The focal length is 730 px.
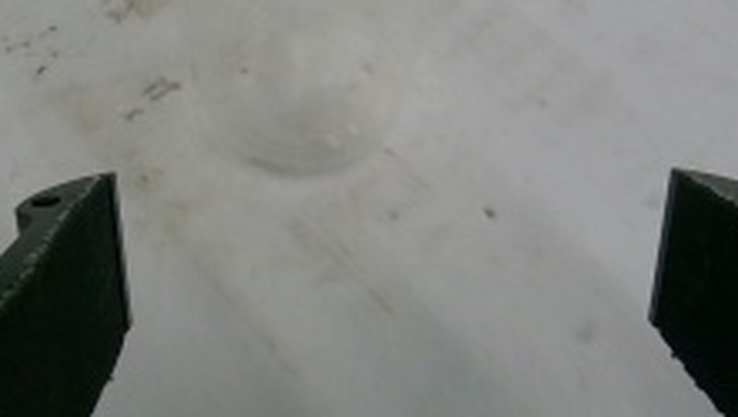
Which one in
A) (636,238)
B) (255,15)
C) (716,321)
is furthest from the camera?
(255,15)

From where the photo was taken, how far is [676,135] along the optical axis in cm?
18.0

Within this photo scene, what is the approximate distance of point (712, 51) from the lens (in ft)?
0.639

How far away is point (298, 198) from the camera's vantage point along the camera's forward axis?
6.32 inches

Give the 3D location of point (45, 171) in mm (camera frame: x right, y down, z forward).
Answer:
(-73, -8, 158)

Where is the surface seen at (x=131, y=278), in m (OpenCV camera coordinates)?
(-0.049, 0.014, 0.147)

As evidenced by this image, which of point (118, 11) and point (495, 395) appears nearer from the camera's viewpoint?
point (495, 395)

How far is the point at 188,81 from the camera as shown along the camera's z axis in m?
0.174

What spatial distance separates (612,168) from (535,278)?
3.6cm

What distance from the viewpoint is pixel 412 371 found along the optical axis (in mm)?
144

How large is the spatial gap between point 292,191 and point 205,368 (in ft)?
0.143

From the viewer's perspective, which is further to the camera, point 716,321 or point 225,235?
point 225,235

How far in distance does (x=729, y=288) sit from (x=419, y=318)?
6.8 centimetres

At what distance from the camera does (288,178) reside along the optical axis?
16.3 centimetres

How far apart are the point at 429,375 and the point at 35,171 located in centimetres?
9.6

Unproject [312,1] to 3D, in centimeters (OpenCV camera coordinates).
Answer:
(-1.5, -5.5, 19.1)

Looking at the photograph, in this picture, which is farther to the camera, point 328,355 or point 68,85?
point 68,85

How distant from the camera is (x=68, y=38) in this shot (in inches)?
6.97

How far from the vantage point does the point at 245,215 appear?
0.516 ft

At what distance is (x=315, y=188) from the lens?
162mm

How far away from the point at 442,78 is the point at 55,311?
0.125m

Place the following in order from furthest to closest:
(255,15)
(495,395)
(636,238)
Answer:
(255,15) → (636,238) → (495,395)
